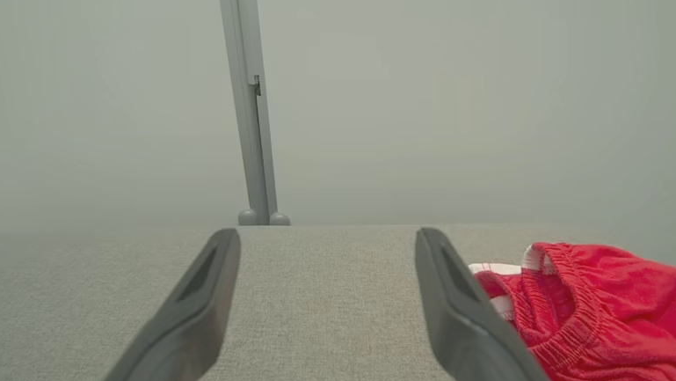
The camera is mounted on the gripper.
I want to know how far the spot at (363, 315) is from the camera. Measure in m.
That's 0.366 m.
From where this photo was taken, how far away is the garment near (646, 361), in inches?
I'd say 9.8 in.
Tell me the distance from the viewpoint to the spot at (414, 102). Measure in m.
The spot at (414, 102) sits about 0.749 m away.
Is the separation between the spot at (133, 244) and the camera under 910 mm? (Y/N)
Y
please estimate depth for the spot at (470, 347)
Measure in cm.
I'd estimate 7.6 cm.
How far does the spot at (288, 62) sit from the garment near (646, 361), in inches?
About 25.1 in.
